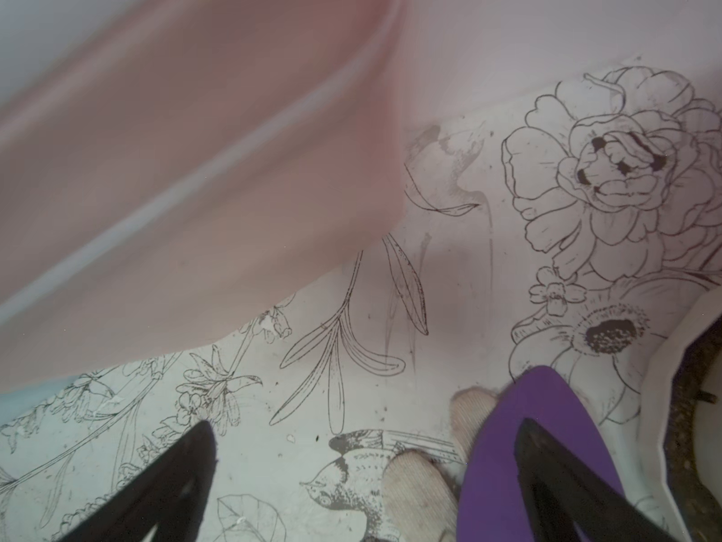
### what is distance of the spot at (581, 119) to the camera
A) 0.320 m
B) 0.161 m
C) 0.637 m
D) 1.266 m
B) 0.161 m

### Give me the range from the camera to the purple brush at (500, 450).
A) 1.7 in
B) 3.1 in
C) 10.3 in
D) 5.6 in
D) 5.6 in

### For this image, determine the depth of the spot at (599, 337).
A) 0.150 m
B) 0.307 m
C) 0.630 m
A) 0.150 m

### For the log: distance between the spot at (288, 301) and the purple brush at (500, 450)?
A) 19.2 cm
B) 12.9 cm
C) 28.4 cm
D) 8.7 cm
B) 12.9 cm

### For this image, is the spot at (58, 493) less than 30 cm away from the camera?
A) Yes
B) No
A) Yes

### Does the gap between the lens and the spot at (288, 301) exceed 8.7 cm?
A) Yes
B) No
A) Yes

